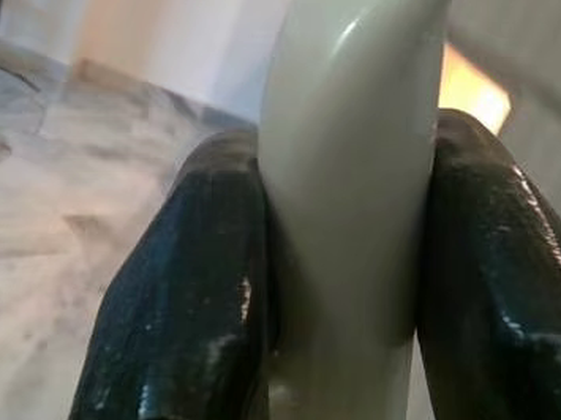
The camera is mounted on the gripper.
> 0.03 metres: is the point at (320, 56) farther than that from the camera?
Yes.
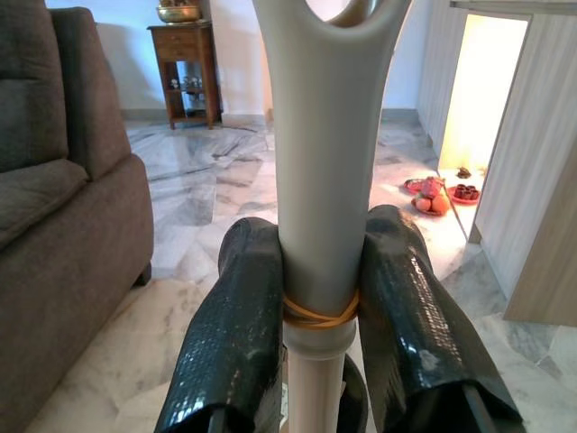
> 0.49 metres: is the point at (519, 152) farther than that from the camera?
Yes.
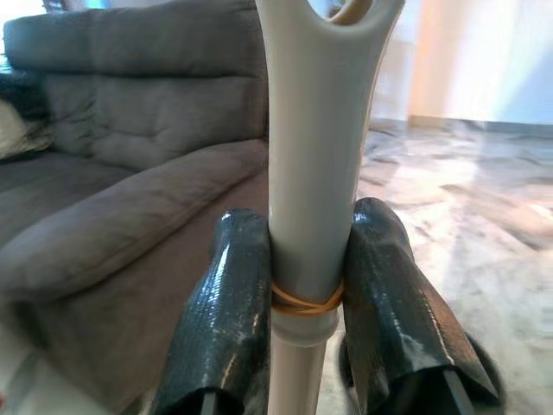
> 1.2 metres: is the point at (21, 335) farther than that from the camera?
No.
